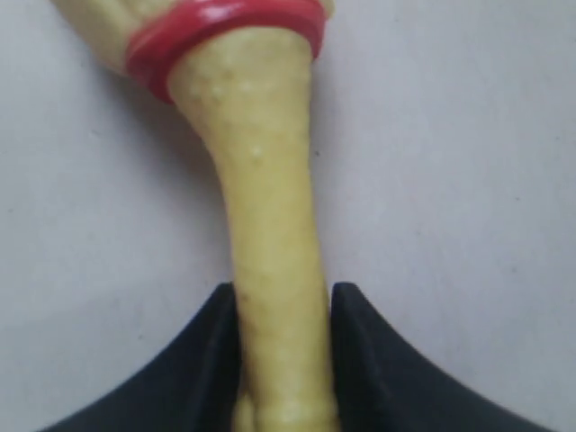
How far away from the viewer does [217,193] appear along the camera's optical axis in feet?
0.474

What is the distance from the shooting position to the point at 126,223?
0.455 ft

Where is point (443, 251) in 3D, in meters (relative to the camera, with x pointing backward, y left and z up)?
(-0.152, -0.053, -0.018)

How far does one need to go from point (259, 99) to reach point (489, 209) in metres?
0.104

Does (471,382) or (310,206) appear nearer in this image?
(310,206)

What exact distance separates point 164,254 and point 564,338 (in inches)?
5.40

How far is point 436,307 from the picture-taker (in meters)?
0.148

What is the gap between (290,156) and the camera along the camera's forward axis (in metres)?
0.095

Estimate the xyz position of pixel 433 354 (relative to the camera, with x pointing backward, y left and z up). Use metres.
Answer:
(-0.145, -0.048, -0.051)

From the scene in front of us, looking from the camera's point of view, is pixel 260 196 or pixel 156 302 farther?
pixel 156 302

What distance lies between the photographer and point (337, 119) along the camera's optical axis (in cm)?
15.5

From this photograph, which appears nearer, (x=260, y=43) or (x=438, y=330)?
(x=260, y=43)

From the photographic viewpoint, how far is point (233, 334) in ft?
0.320

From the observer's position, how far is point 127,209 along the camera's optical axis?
0.458 ft

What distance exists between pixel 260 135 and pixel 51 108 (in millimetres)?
87

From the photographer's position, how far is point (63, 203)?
0.451ft

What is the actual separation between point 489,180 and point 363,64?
0.201 ft
